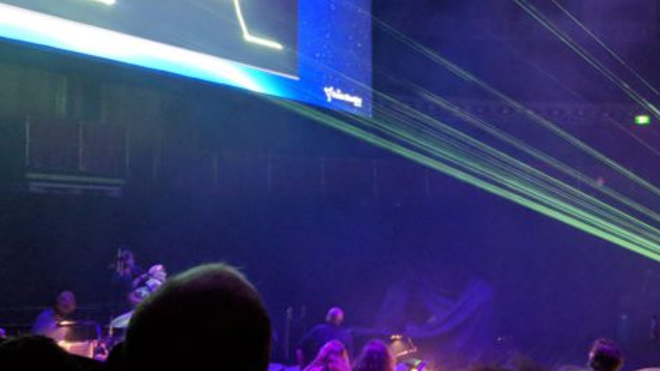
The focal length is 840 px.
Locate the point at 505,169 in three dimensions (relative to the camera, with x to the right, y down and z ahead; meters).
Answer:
(4.75, -0.41, 22.45)

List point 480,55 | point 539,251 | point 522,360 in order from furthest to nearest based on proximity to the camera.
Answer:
point 480,55
point 539,251
point 522,360

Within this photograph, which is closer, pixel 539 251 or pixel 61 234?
pixel 61 234

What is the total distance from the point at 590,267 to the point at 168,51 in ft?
47.3

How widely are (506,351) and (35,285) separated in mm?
8995

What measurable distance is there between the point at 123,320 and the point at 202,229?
666 cm

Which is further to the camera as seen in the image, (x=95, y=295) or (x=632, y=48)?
(x=632, y=48)

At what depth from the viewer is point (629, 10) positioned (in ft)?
82.6

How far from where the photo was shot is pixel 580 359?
1601cm

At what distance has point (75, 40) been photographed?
281 inches

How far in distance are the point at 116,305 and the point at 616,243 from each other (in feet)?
41.6

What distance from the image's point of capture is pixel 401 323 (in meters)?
16.4

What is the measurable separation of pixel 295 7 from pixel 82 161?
4483 mm

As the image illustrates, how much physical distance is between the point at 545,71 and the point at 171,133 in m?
13.1

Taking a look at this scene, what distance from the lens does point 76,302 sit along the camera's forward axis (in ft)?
42.0

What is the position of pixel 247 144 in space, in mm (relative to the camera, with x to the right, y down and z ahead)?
(-1473, -769, 15867)

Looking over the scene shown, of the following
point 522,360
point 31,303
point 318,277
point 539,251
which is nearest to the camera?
point 522,360

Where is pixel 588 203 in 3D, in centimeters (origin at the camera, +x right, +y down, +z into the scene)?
(705, 53, 2239)

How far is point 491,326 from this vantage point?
57.5ft

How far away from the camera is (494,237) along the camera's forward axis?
1948cm

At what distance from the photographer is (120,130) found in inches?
515

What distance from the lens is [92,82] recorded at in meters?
13.2
